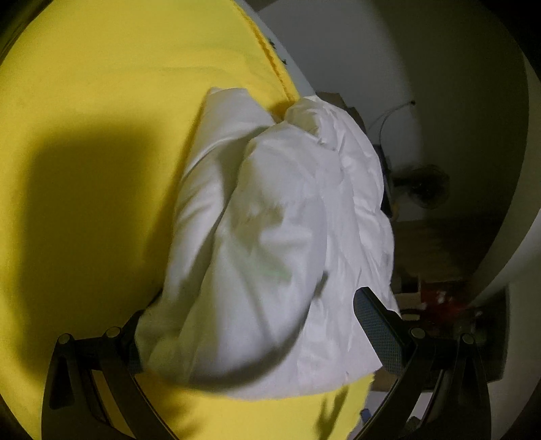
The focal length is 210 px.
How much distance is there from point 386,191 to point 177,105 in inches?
68.20

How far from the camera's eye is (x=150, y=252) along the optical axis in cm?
10.6

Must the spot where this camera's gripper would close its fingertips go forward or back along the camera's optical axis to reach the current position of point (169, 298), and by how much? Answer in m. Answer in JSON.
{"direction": "back", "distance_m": 0.042}

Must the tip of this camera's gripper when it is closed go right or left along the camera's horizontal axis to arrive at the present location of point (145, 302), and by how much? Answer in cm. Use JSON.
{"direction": "left", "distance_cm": 6.8}

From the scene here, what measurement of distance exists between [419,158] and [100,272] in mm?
2215

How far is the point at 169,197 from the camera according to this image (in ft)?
0.389

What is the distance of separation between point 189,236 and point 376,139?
6.385 ft

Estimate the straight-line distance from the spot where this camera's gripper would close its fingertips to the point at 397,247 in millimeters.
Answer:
2507

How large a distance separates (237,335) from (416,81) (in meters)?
1.849

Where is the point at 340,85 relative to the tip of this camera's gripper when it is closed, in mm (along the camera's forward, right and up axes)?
(1130, 575, 1130)

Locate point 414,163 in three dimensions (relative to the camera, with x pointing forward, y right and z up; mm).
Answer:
(1586, 1437, 620)

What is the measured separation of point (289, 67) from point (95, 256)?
391 millimetres

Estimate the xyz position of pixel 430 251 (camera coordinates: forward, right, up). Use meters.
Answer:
(1.804, 1.855, -0.275)

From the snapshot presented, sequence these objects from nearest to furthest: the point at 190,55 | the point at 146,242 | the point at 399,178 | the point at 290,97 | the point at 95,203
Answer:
1. the point at 95,203
2. the point at 146,242
3. the point at 190,55
4. the point at 290,97
5. the point at 399,178

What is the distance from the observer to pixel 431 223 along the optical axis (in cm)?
195.6

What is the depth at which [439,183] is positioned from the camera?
129.8cm

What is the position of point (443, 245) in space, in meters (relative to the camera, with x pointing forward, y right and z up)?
(1.725, 2.014, -0.208)

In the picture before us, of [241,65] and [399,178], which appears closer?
[241,65]

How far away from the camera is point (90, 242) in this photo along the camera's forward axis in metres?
0.079

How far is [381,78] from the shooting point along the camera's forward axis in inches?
42.65

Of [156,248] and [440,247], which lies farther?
[440,247]

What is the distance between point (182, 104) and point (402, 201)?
246.2cm

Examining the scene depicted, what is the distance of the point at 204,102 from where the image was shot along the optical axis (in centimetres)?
14.3

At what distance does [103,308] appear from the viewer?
0.079 metres

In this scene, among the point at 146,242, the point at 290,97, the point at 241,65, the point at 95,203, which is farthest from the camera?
the point at 290,97

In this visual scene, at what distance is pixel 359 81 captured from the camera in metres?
1.176

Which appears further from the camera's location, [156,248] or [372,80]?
[372,80]
